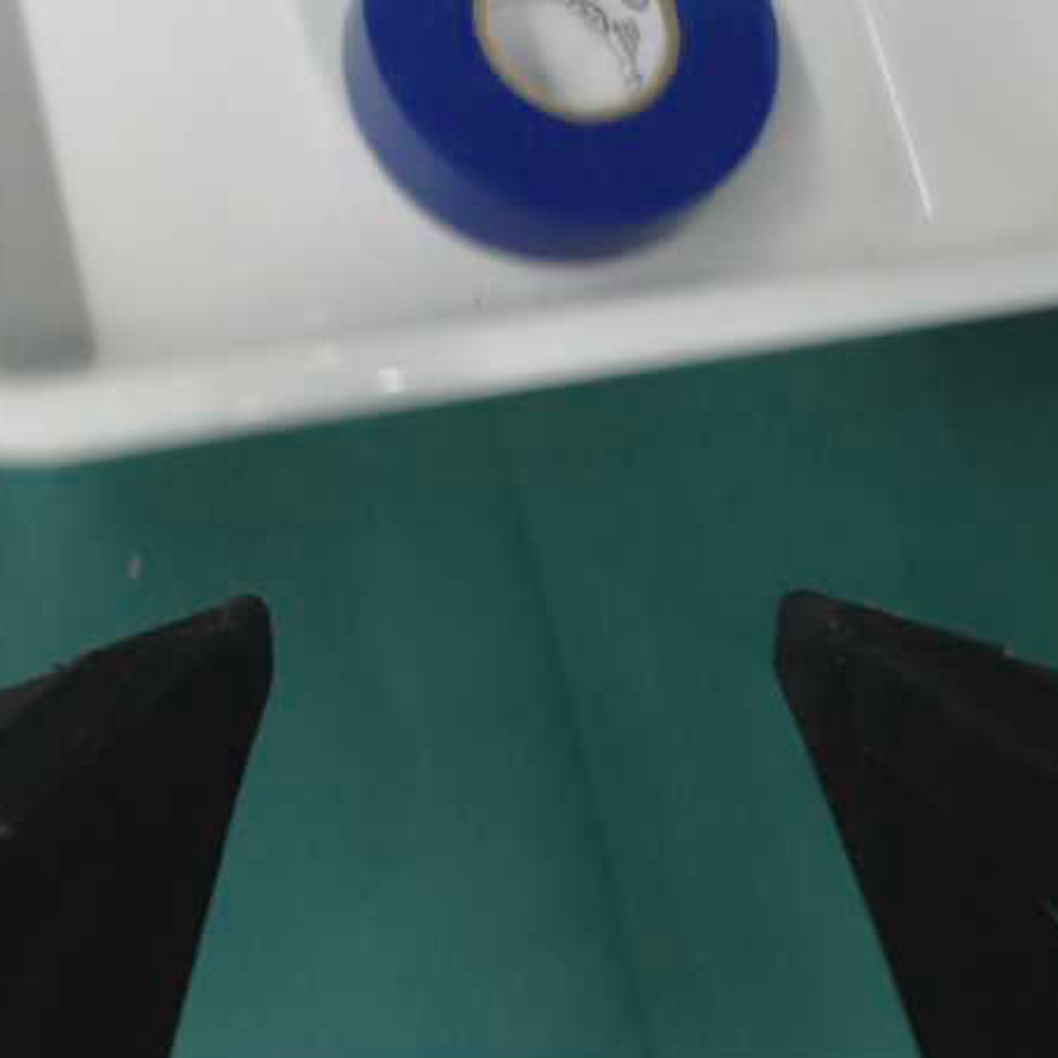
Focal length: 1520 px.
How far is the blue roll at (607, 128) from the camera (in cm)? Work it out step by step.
Real span ~ 7.0 cm
Endpoints: (360, 128), (762, 128)
Span in the image = 762 - 360 = 402 px
Depth = focal length * real span / span in the image = 1520 * 7.0 / 402 = 26.5 cm
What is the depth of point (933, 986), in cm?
12.8
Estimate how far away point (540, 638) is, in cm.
25.8
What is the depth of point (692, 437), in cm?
27.3
